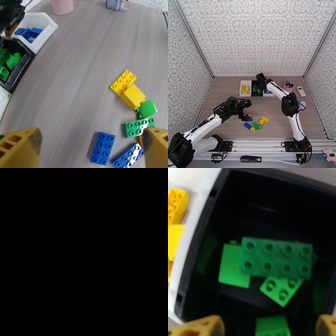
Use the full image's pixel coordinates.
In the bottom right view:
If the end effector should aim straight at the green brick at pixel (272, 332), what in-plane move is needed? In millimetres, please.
1 left, then 45 down

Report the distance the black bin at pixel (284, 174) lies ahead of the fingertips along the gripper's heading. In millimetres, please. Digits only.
71

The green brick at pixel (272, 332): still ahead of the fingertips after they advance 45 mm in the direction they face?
nope

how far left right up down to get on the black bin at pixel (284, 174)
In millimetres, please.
8 right, then 81 up

